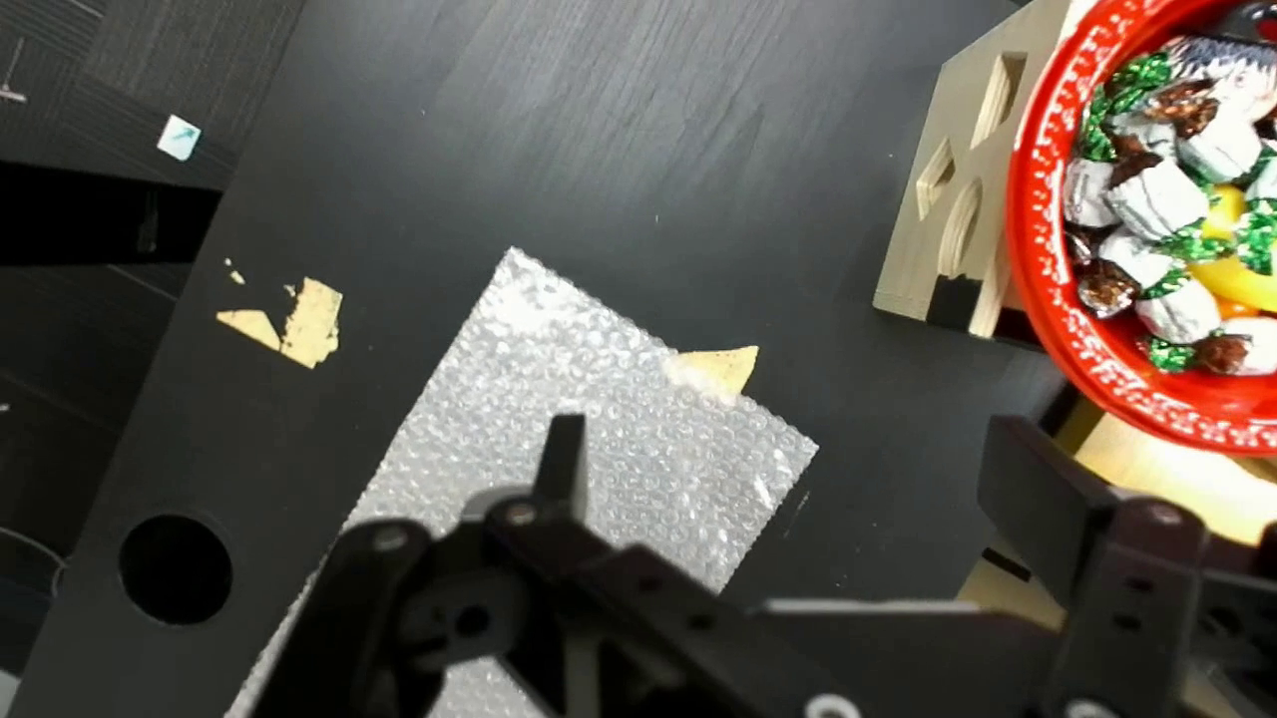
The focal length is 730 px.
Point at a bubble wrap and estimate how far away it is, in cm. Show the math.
Pixel: (698, 460)
Opposite edges: (427, 384), (731, 574)
Size in pixels = sqrt((731 - 427)**2 + (574 - 384)**2) = 358 px
Actual size ~ 21.5 cm
Distance = focal length * actual size / size in pixels = 730 * 21.5 / 358 = 43.8 cm
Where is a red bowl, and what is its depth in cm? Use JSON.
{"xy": [1212, 412], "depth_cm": 24.9}
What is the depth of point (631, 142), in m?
0.420
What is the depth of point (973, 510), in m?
0.449
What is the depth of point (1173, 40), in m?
0.255
